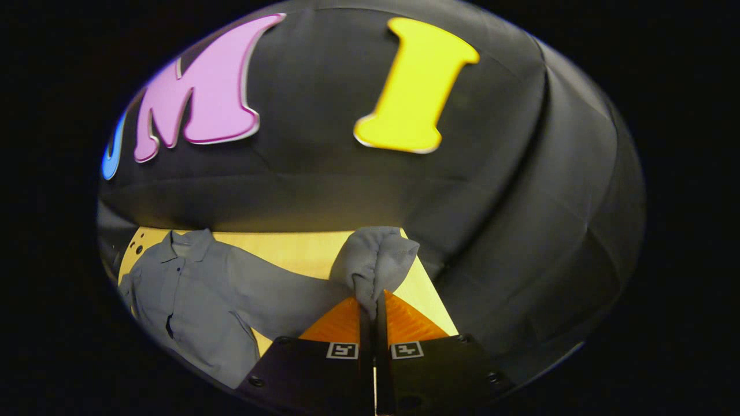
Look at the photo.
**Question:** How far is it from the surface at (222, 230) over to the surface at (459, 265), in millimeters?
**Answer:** ~744 mm.

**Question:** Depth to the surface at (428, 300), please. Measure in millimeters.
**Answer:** ~332 mm.

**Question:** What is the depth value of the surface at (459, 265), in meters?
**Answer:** ~0.562 m.

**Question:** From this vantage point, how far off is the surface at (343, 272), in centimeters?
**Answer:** ~15.2 cm.

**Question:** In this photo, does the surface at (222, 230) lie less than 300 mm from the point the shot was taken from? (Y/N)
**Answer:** N.

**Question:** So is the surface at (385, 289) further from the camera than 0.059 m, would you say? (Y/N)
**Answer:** Y.

